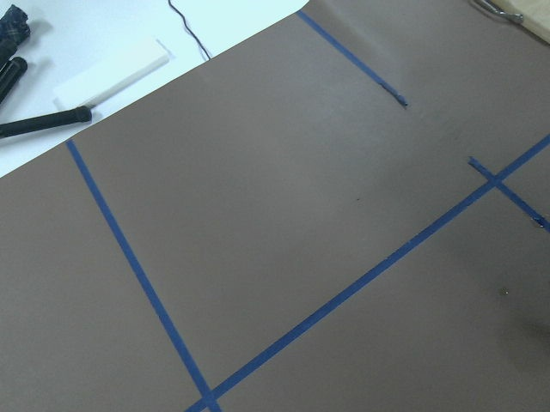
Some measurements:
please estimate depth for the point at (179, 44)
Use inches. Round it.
Looks like 31 in.
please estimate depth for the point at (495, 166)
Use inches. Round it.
Looks like 19 in.
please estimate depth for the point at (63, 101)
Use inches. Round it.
Looks like 28 in.
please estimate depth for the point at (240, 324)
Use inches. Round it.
Looks like 17 in.
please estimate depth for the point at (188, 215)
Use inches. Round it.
Looks like 19 in.
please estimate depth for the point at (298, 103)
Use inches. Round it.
Looks like 22 in.
